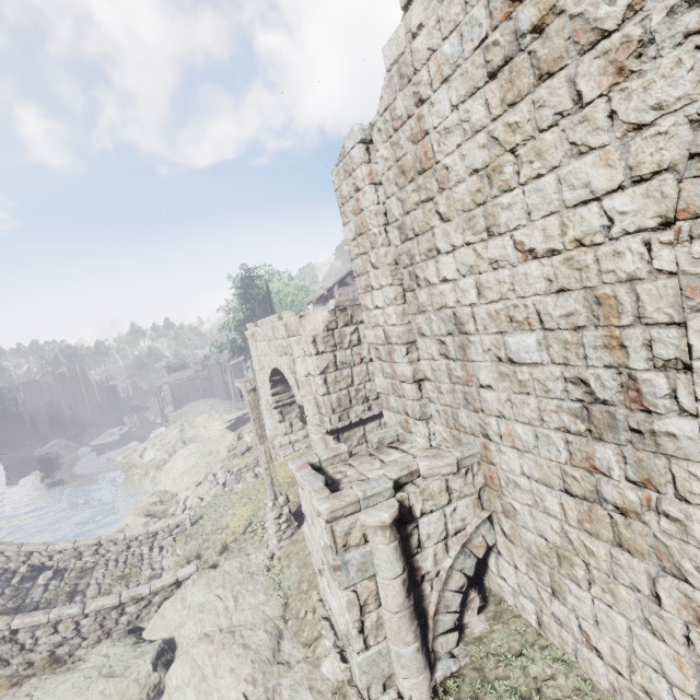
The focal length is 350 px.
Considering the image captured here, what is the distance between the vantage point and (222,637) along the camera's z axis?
302 inches

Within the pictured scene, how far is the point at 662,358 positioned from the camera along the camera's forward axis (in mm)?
3148

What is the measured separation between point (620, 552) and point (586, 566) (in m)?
0.59

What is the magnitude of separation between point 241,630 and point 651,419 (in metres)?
8.84

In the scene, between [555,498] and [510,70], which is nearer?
[510,70]

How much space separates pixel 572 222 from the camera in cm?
356

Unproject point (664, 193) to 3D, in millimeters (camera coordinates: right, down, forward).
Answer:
(2585, -1290, 2877)

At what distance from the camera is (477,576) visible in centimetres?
645

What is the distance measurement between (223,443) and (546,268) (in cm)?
2232

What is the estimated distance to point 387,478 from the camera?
5.12 metres

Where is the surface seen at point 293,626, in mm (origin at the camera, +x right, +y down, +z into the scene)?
(-1242, 6087, 7715)

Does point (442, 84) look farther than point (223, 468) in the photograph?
No

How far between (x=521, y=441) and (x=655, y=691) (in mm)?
2822

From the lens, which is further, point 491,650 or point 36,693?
point 36,693

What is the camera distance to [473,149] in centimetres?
438

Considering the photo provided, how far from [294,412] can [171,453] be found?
1374cm

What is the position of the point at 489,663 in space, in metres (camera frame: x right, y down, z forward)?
(2.05, 4.61, 5.15)

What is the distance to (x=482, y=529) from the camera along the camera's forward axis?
18.5 feet

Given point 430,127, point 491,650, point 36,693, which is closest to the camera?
point 430,127

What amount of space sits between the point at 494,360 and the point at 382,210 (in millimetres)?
3276

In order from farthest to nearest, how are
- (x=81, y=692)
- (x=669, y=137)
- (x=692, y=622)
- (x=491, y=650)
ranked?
1. (x=81, y=692)
2. (x=491, y=650)
3. (x=692, y=622)
4. (x=669, y=137)

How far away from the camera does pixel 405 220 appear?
19.3 feet

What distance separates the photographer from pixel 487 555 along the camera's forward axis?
6.07 m
